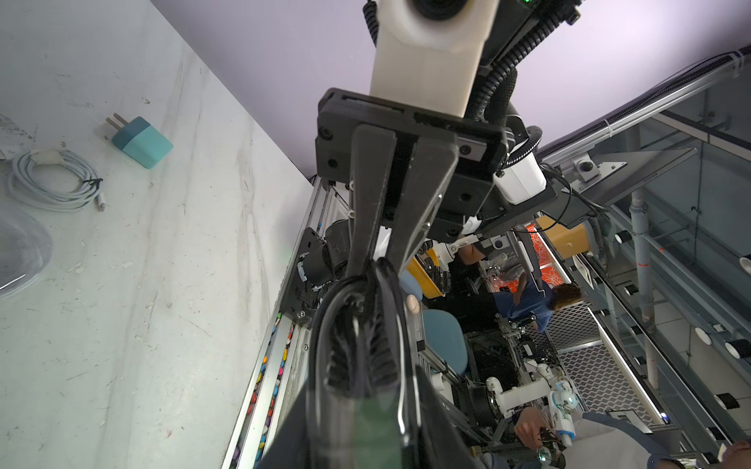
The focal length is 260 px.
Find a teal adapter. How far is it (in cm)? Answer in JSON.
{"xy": [137, 139], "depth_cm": 31.6}
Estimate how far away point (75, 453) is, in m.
0.201
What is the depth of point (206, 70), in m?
0.518
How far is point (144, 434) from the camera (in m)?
0.237
